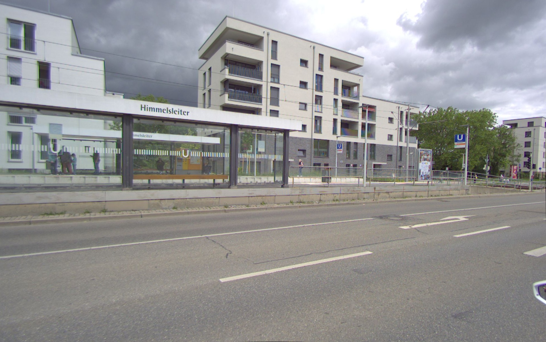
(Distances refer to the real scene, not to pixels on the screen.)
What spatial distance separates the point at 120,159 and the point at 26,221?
271cm

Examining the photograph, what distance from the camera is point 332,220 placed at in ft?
27.7

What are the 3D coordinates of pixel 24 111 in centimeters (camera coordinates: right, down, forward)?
(-670, -158, 748)

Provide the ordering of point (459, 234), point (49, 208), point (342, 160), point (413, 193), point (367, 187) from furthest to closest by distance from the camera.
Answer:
point (342, 160) > point (413, 193) > point (367, 187) > point (49, 208) > point (459, 234)

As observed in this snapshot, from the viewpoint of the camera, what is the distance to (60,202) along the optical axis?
25.9 ft

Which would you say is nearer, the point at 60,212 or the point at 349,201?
the point at 60,212

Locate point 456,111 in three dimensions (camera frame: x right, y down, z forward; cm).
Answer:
(4560, -1489, 7035)

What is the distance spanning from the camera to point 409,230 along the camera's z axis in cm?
740

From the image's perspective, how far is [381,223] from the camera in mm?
8422

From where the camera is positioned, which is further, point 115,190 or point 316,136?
point 316,136

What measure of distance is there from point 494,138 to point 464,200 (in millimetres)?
77419

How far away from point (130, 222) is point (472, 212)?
12.1 metres

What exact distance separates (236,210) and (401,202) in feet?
27.4

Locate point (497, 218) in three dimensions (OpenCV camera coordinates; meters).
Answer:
(7.49, 1.47, 9.41)

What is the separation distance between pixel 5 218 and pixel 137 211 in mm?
3061

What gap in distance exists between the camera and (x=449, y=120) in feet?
228

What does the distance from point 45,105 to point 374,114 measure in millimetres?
45848

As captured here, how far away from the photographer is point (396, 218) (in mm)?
9152

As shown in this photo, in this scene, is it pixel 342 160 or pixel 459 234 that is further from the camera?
pixel 342 160

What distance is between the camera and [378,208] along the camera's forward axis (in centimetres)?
1145

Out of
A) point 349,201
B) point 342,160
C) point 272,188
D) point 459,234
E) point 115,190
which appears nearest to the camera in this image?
point 459,234

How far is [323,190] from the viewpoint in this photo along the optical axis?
1282 centimetres

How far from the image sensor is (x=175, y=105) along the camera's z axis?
930 cm
